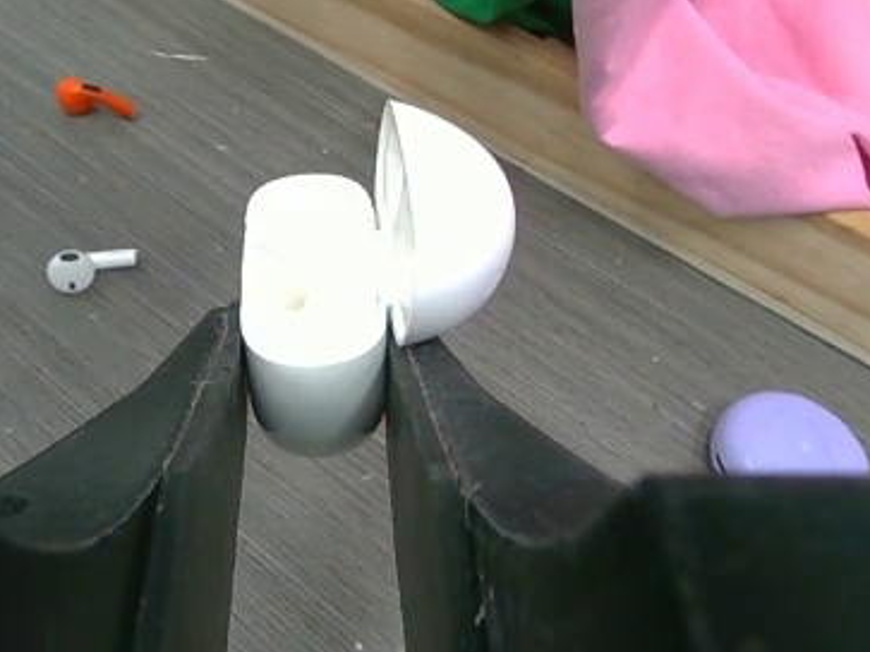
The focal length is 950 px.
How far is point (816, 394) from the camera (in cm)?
33.8
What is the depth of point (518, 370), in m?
0.328
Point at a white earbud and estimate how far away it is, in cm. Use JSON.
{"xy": [73, 269], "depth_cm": 31.8}
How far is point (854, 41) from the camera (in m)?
0.371
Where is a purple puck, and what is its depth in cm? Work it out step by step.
Location: (770, 432)
Endpoints: (713, 432), (854, 434)
Size in the image = √((854 − 713)² + (434 − 432)²) = 141 px
Actual size ≈ 4.5 cm
Depth = focal length × actual size ÷ size in the image = 950 × 4.5 ÷ 141 = 30.3 cm
